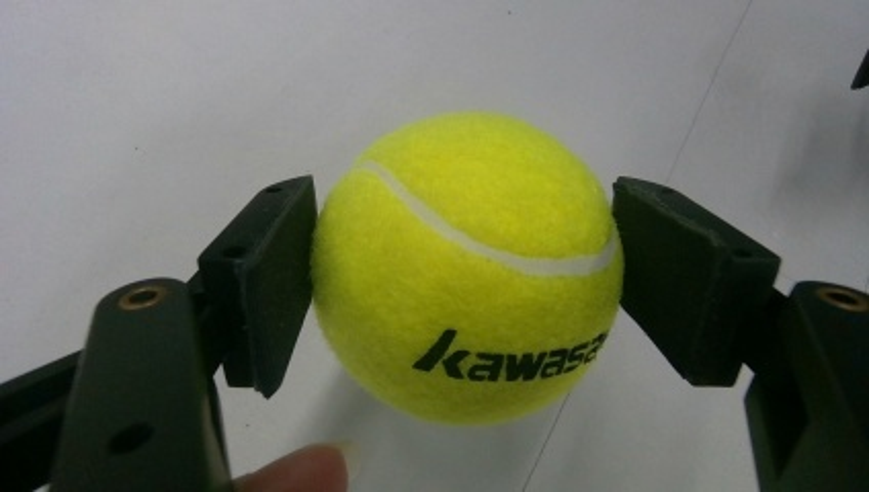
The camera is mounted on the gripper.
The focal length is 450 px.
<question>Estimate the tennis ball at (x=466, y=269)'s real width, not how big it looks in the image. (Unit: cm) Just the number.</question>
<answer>5.7</answer>
